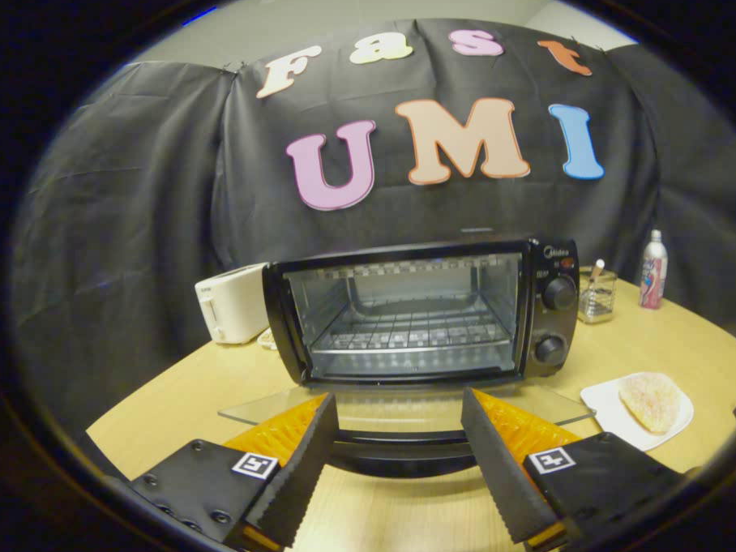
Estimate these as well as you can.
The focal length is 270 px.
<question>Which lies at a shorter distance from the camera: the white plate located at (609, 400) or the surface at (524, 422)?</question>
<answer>It's the surface at (524, 422).</answer>
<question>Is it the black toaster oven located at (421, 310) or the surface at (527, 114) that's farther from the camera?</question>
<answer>The surface at (527, 114) sits farther back.</answer>
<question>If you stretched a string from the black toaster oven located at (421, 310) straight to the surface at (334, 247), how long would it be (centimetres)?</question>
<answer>Close to 45.4 centimetres.</answer>
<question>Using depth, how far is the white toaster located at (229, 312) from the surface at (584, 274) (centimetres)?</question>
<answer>Roughly 71.9 centimetres.</answer>
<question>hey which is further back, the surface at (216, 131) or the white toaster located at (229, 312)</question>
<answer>The surface at (216, 131) is farther.</answer>
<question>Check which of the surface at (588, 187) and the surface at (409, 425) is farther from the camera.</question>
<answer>Farther: the surface at (588, 187)</answer>
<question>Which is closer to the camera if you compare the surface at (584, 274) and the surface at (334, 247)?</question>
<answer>The surface at (584, 274) is closer to the camera.</answer>
